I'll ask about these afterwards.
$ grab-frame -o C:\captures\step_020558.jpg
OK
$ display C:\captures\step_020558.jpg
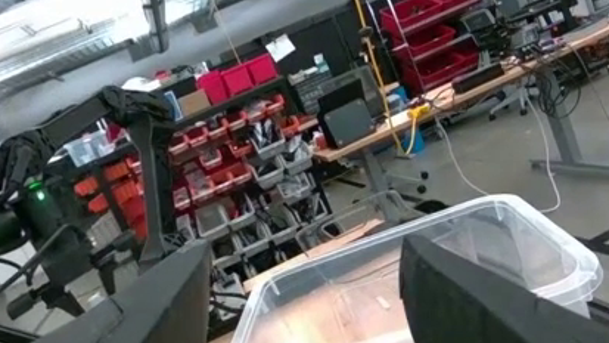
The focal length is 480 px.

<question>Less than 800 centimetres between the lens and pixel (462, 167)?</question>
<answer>Yes.</answer>
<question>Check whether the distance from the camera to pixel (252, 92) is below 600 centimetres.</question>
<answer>Yes.</answer>
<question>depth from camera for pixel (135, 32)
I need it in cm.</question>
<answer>470 centimetres.</answer>
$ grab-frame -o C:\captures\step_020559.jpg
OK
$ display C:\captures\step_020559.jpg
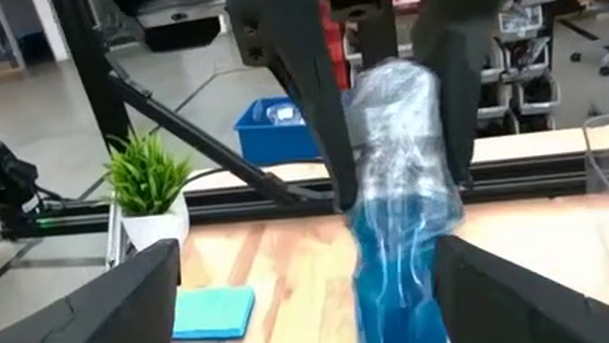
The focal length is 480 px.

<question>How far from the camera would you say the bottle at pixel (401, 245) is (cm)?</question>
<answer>That's 15 centimetres.</answer>
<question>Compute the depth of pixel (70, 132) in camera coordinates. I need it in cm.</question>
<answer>Pixel (70, 132) sits about 405 centimetres away.</answer>
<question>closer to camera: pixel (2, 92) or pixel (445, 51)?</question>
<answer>Going with pixel (445, 51).</answer>
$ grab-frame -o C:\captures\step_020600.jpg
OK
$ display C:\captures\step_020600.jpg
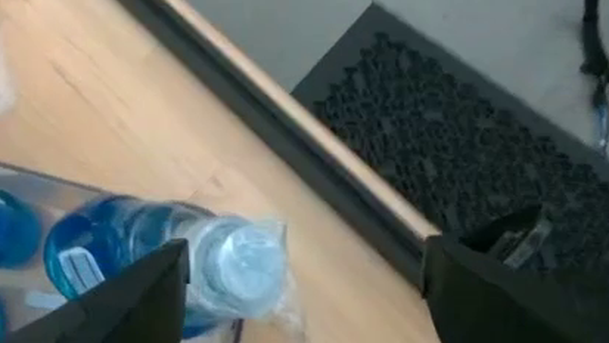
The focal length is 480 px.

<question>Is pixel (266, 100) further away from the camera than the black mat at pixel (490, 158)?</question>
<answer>No.</answer>
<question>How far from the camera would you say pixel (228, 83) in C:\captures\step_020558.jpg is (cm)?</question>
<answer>It's roughly 234 centimetres from the lens.</answer>
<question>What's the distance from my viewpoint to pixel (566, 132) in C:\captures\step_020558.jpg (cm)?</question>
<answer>Estimated at 290 centimetres.</answer>
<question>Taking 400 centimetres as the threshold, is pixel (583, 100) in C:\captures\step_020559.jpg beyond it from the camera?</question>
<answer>No.</answer>
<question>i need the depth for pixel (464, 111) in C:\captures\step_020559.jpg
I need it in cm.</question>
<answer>Maybe 16 centimetres.</answer>
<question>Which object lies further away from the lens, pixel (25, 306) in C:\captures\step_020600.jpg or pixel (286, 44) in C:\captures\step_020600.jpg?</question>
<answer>Pixel (286, 44) in C:\captures\step_020600.jpg is deeper.</answer>
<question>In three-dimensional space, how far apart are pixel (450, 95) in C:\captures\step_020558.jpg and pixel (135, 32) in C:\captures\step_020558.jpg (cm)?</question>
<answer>I get 343 centimetres.</answer>
